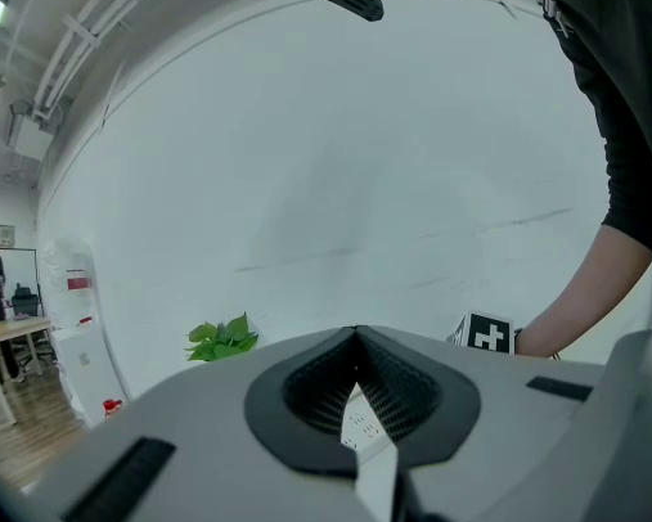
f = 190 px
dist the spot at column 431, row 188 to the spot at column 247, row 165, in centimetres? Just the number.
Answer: 48.8
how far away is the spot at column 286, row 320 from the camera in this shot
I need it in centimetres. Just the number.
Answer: 49.2
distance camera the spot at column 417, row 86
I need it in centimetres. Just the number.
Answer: 37.2
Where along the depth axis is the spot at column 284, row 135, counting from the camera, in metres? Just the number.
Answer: 0.458
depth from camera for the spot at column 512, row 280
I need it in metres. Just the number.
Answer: 0.370
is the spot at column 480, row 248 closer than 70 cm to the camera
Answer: yes
